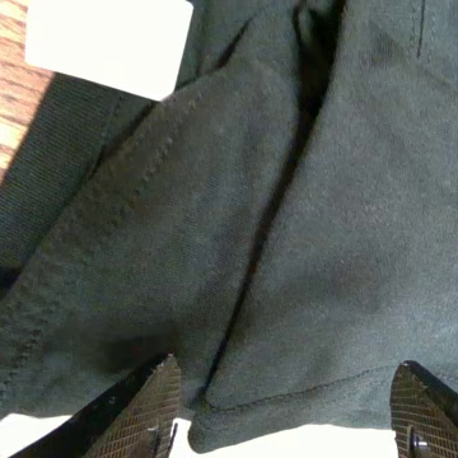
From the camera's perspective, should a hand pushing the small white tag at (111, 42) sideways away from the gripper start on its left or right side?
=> Right.
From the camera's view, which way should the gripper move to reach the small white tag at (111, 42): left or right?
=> Left.
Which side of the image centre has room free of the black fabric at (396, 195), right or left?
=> Left.
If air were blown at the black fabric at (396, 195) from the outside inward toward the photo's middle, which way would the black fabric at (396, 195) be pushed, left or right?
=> Left.
